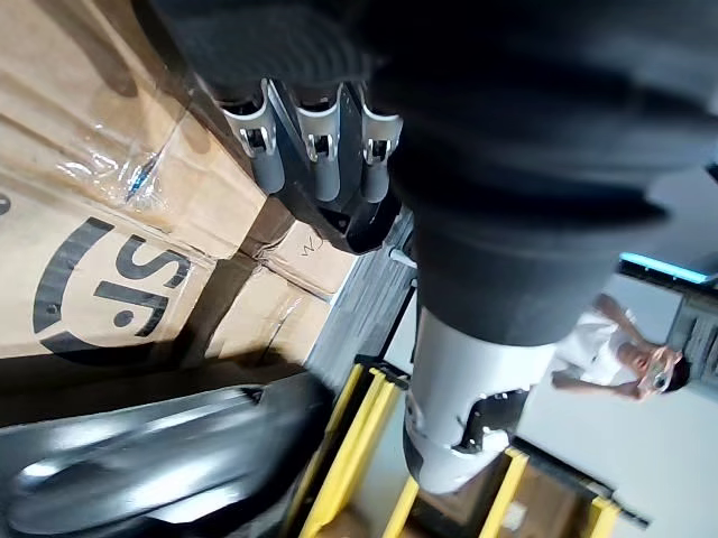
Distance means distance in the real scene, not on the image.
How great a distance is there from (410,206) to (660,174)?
0.152ft

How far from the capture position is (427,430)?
15.1cm

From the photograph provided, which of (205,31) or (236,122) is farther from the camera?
(236,122)

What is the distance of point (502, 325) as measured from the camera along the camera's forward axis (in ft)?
0.290

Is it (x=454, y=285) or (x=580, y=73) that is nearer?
(x=580, y=73)

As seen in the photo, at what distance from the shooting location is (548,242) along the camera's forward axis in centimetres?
6.4

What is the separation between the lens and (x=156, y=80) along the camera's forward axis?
178mm

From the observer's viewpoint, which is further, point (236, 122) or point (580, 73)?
point (236, 122)

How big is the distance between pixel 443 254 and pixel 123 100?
0.188 m

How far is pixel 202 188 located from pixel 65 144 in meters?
0.069

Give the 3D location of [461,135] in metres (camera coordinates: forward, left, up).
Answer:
(0.061, -0.017, 0.026)

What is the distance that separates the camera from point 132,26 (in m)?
0.161

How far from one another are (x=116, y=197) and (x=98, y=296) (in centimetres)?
6.4

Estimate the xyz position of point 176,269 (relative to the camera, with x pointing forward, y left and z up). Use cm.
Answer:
(23.7, 13.5, 0.6)

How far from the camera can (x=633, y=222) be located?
0.063 meters

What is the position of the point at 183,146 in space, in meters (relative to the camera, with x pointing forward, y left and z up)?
(0.199, 0.109, 0.078)

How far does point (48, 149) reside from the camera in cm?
15.7

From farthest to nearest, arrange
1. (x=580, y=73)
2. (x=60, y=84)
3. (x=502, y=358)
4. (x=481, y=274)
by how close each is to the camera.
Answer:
(x=60, y=84) > (x=502, y=358) > (x=481, y=274) > (x=580, y=73)

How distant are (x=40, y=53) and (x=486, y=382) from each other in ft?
0.741

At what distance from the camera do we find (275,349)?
0.365m

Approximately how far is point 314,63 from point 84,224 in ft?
0.569

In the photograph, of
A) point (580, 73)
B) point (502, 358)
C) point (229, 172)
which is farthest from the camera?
point (229, 172)

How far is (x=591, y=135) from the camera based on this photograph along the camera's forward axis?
54 millimetres
